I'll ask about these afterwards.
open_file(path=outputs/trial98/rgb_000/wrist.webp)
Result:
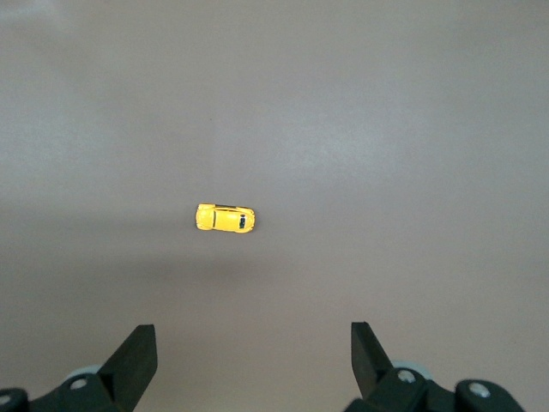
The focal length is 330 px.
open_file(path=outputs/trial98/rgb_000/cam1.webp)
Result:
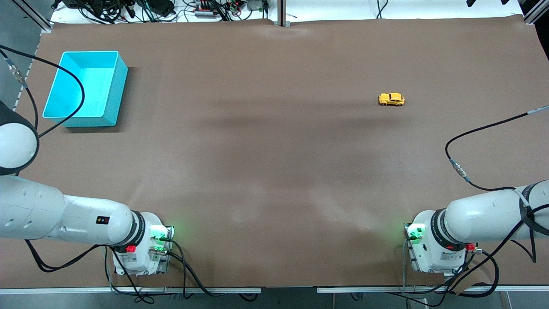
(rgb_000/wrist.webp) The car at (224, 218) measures 1.7 inches across.
